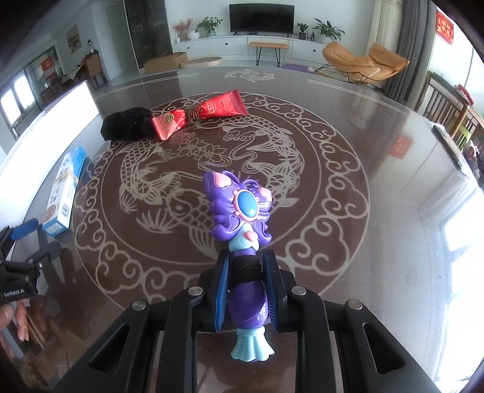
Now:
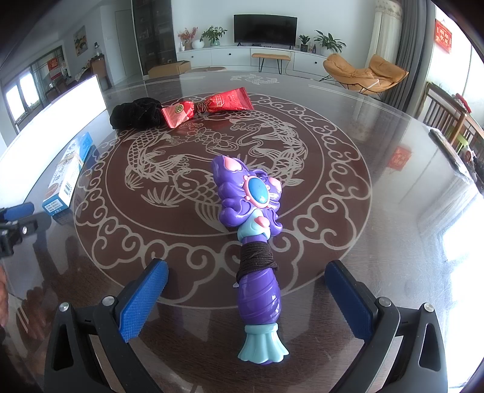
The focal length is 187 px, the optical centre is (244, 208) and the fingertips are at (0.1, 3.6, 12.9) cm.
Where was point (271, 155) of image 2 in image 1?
[266, 170]
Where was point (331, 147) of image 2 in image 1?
[330, 156]
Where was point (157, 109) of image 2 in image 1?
[147, 120]
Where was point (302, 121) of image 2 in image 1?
[299, 126]
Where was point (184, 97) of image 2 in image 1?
[177, 100]
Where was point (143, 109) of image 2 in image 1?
[132, 121]
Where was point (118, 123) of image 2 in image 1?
[109, 135]
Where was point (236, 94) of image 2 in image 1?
[229, 98]
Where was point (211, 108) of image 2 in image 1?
[203, 115]
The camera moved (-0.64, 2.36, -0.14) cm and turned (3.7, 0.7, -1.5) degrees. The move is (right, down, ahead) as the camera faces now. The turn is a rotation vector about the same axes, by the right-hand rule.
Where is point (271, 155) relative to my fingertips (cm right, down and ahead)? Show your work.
Match in image 1: (266, 170)
Lens distortion: small
Without the rotation = (266, 170) rotated by (-3.7, -0.7, 1.5) degrees = (264, 183)
Disparity in y = 183 − 155 = 28 px
Pixels from centre = 183 − 208 = -25 px
Depth = (focal length × move down − pixels from centre × move ahead) / disparity = (187 × 2.36 − (-25) × (-0.14)) / 28 = (441.32 − 3.5) / 28 = 437.82 / 28 = 15.6 cm
Right of the camera ≈ 2.3 cm
Down from the camera ≈ -4.6 cm
From the fingertips = (right, down, depth) − fingertips = (2.3, -4.6, 15.6) − (0.1, 3.6, 12.9) = (2.2, -8.2, 2.7) cm
Between the fingers? no
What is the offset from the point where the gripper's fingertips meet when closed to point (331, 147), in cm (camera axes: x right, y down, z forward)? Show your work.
Match in image 1: (330, 156)
Lens distortion: too large to triangulate
Depth by eye ≈ 15.9 cm
Right of the camera ≈ 8.4 cm
Down from the camera ≈ -5.9 cm
From the fingertips = (right, down, depth) − fingertips = (8.4, -5.9, 15.9) − (0.1, 3.6, 12.9) = (8.3, -9.5, 3.0) cm
Between the fingers? no
